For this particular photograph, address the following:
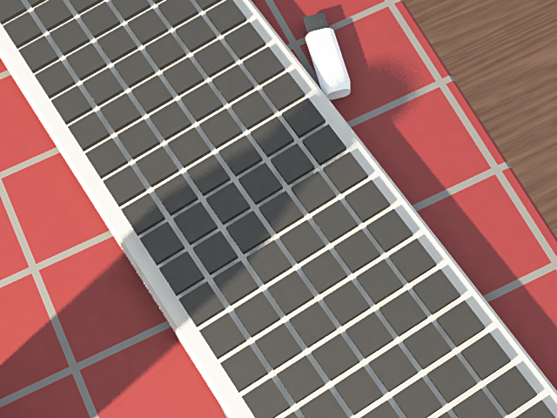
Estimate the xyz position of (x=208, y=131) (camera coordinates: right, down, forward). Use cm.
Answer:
(-3.6, -4.0, 56.7)

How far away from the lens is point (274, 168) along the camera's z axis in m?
0.56

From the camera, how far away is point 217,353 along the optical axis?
1.696ft

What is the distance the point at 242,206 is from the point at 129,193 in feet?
0.19

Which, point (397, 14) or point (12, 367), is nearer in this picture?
point (12, 367)

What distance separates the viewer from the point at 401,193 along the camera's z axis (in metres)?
0.55

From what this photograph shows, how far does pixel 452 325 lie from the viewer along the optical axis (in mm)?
514

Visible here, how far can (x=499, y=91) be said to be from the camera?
4.440ft

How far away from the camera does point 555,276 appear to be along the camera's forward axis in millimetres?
538

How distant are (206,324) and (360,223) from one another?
0.09 meters

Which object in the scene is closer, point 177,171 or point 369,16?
point 177,171

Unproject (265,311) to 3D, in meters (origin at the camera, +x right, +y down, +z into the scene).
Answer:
(-0.006, 0.048, 0.524)

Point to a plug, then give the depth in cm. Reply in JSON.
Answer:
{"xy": [326, 57], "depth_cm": 58.9}

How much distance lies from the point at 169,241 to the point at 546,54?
36.80 inches

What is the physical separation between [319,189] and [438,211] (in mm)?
61

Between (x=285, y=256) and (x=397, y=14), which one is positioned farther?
(x=397, y=14)

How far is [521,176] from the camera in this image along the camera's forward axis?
1304 millimetres

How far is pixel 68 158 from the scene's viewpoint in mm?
571
